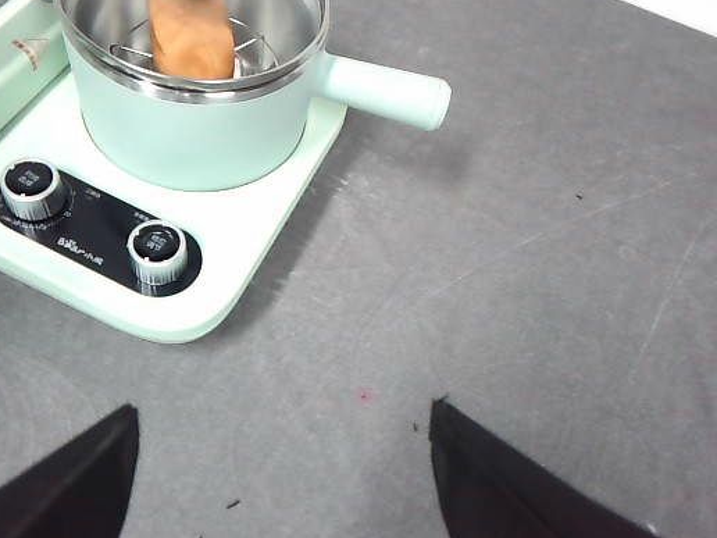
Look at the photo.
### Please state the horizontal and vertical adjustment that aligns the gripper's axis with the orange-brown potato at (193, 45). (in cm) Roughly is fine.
left by 5 cm / up by 6 cm

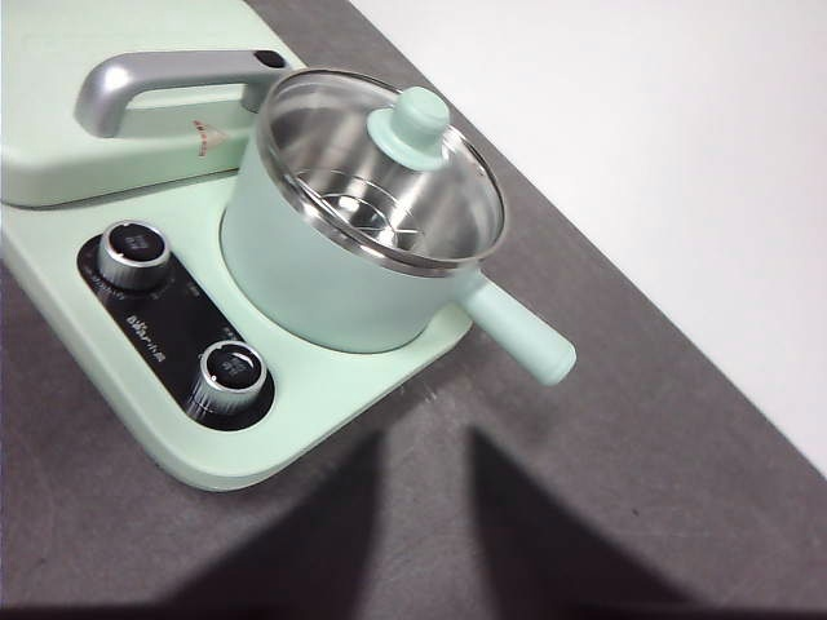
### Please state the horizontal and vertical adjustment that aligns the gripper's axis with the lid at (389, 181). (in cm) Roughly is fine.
left by 2 cm / up by 1 cm

